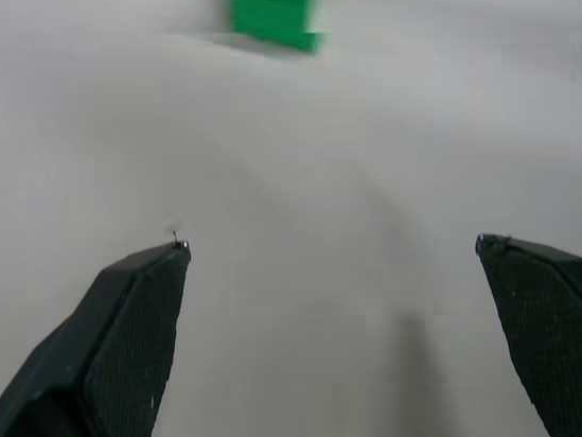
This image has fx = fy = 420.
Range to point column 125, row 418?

Looks like 6 centimetres.

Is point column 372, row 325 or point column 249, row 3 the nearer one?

point column 372, row 325

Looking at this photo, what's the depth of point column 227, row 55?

It's about 20 centimetres away.

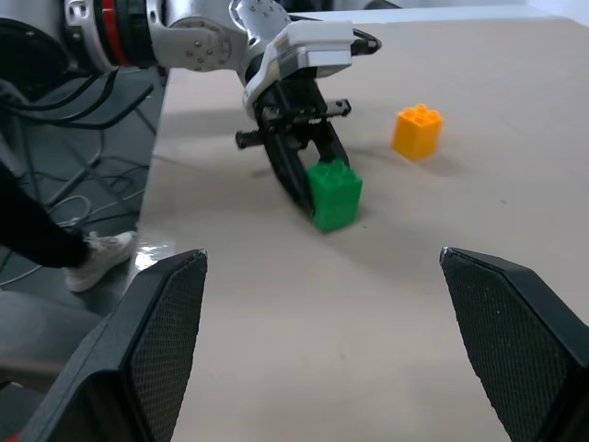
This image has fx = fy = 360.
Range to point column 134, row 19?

Looks like 27 centimetres.

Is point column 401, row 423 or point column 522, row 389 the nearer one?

point column 522, row 389

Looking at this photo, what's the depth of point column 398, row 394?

It's about 18 centimetres away.

